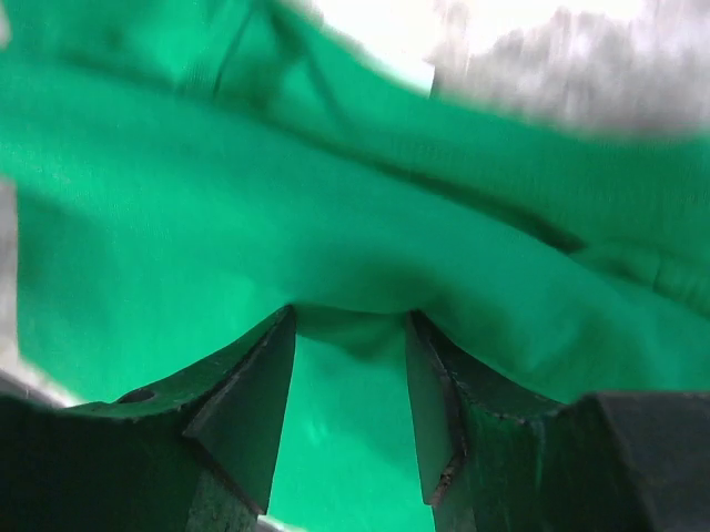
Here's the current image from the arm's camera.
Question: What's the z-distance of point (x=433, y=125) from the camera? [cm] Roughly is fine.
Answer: Depth: 12 cm.

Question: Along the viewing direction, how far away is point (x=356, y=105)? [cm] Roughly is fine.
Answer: Its depth is about 13 cm.

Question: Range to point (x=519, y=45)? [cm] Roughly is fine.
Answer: It's 12 cm away.

